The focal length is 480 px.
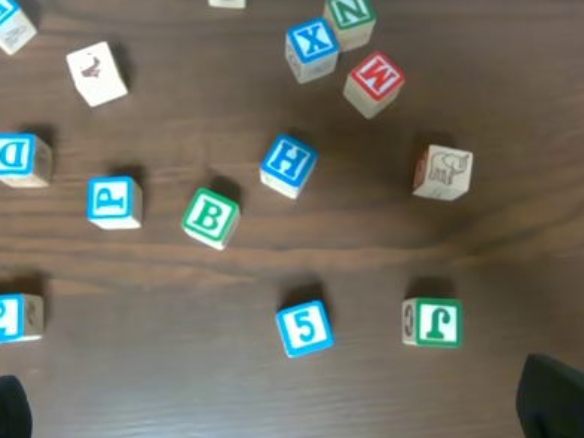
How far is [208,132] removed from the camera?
1.206ft

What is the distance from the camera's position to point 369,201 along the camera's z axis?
0.362 meters

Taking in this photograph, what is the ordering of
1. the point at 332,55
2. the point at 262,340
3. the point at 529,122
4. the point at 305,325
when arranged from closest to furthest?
the point at 305,325 → the point at 262,340 → the point at 332,55 → the point at 529,122

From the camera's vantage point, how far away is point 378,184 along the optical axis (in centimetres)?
36.6

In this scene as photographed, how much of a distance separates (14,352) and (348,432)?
0.239m

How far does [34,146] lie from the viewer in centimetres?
32.7

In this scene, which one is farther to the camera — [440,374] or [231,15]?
[231,15]

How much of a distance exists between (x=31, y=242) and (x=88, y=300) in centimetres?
6.1

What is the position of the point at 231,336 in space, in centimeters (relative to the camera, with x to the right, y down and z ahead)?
(-4.3, 8.2, 33.4)

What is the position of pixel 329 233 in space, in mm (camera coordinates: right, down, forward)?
(26, 11, 355)

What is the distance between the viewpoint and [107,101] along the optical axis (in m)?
0.369

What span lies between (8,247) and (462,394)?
13.39 inches

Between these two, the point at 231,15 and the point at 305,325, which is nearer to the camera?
the point at 305,325

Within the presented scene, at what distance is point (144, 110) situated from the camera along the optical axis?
369mm

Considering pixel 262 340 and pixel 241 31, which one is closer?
pixel 262 340

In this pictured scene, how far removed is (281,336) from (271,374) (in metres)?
0.027

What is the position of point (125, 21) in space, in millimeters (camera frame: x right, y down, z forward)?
(-135, -160, 386)

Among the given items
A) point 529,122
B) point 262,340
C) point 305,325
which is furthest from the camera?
point 529,122

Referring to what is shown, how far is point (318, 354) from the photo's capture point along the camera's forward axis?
335 mm

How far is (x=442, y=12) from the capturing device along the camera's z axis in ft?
1.325

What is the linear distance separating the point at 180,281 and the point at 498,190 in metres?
0.244

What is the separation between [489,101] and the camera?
1.270ft

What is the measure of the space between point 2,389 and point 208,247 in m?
0.265
